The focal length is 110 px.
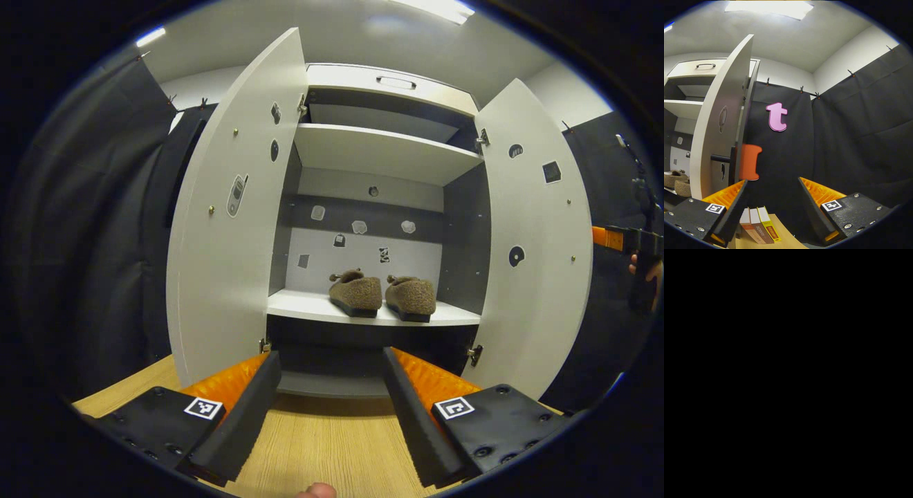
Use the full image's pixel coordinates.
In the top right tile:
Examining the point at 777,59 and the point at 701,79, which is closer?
the point at 701,79

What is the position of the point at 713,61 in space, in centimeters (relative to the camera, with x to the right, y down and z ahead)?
(-36.8, -38.2, 38.7)

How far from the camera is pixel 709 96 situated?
4.11 inches

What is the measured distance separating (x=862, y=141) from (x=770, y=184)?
27.57 inches

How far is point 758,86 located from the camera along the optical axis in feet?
3.214

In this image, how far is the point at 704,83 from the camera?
400mm

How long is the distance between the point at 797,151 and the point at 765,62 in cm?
168.6

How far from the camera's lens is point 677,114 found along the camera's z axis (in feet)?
1.380

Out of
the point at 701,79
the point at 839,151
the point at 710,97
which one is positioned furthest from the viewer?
the point at 839,151

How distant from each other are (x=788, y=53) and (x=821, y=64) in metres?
0.621

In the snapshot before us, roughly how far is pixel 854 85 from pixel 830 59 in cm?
111.0

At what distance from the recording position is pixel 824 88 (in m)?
1.472

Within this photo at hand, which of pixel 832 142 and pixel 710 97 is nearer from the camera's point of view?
pixel 710 97

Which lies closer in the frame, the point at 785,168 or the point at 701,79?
the point at 701,79

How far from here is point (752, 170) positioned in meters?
0.740

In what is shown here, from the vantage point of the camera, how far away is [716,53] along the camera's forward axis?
1.195 metres

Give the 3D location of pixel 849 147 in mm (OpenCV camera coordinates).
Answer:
(408, 162, 643)

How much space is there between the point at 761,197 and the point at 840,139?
29.06 inches

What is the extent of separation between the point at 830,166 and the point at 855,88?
670 mm

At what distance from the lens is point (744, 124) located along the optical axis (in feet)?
1.200

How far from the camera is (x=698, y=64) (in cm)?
34.9

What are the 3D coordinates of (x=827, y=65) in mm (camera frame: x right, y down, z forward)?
(666, -1070, 1478)

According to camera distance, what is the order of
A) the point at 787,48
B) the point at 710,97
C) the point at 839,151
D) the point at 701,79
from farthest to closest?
the point at 787,48 → the point at 839,151 → the point at 701,79 → the point at 710,97
